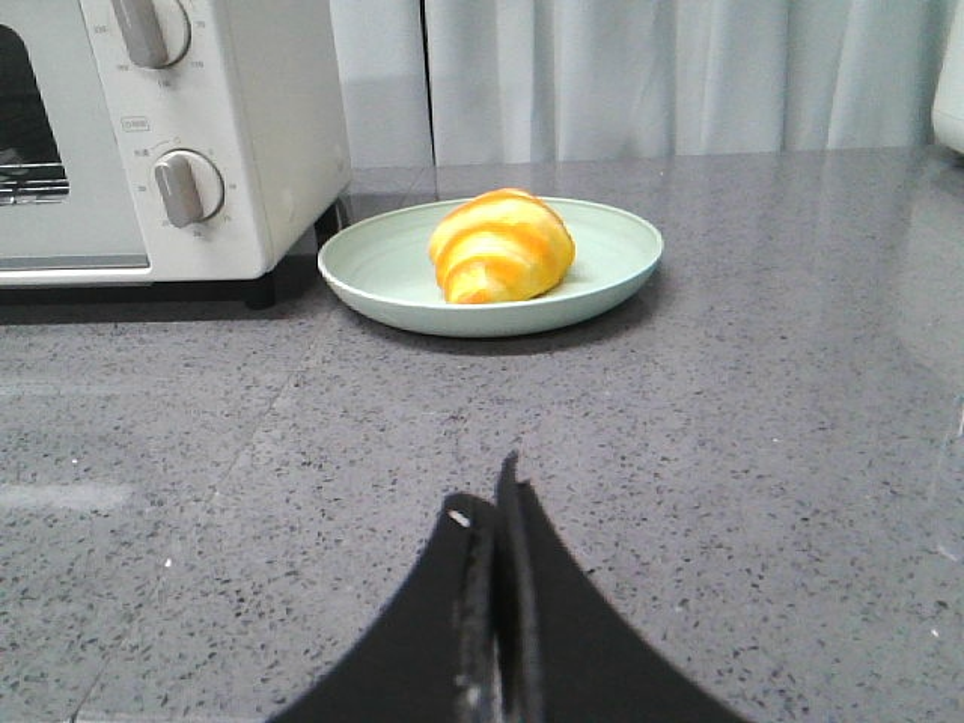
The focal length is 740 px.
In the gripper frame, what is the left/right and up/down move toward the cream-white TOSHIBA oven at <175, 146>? 15.4 cm left, 3.3 cm up
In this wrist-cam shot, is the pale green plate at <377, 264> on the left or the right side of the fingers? left
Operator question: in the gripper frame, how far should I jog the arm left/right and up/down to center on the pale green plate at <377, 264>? 6.8 cm left, 4.4 cm down
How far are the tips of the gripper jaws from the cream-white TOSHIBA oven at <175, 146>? 32.0 cm
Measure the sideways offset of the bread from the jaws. 0.9 cm right
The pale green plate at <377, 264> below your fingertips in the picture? no
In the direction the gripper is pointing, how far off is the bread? 28.8 cm
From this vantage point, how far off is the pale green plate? 45.9 cm
